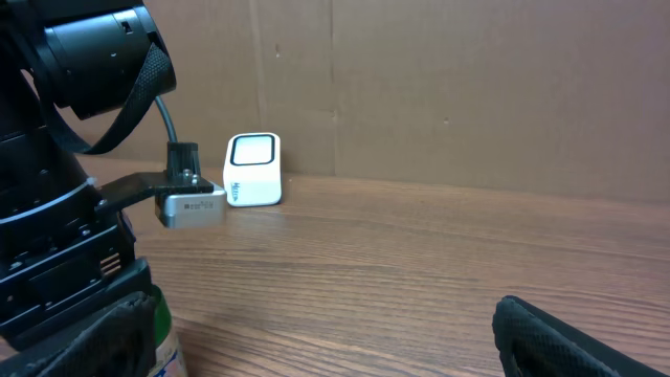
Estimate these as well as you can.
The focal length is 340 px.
<question>how far is the surface at (491, 205) from the surface at (96, 315) in real life
(a) 13 cm (b) 21 cm (c) 56 cm (d) 34 cm</question>
<answer>(c)</answer>
<question>How far is the surface at (485, 229) from me, looking through this camera?
(a) 48 cm (b) 80 cm</question>
<answer>(a)</answer>
<question>Distance, the surface at (485, 229) to the surface at (192, 235)?
(a) 41 cm (b) 23 cm</question>
<answer>(a)</answer>
<question>distance the surface at (494, 92) and the surface at (121, 323)
(a) 38 cm (b) 57 cm</question>
<answer>(b)</answer>
<question>How far back from the lens is the surface at (121, 323)?
(a) 2 cm (b) 18 cm (c) 8 cm (d) 4 cm</question>
<answer>(c)</answer>
<question>When you look at this photo, can you tell me which of the two, the surface at (96, 315) or the surface at (192, 235), is positioned farther away from the camera that took it?
(a) the surface at (192, 235) (b) the surface at (96, 315)</question>
<answer>(a)</answer>
<question>Looking at this photo, what's the depth of the surface at (494, 92)?
(a) 30 cm (b) 53 cm (c) 94 cm</question>
<answer>(b)</answer>
<question>Work out how far the surface at (491, 205) is from the camera's viewpoint.
(a) 115 cm (b) 54 cm</question>
<answer>(b)</answer>
